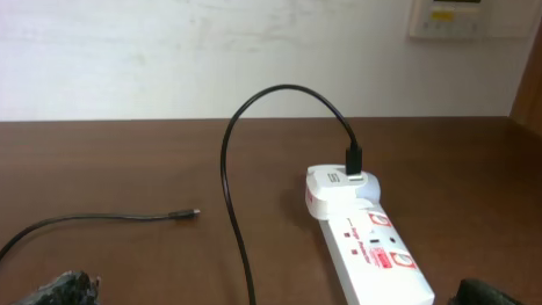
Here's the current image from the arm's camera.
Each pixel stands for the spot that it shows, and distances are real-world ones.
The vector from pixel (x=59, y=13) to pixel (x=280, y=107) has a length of 347mm.
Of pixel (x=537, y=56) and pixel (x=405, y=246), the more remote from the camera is pixel (x=537, y=56).
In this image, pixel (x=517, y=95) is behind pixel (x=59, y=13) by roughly 162mm.
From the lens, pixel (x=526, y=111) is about 667mm away.
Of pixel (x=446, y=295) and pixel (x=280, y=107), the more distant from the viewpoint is pixel (x=280, y=107).
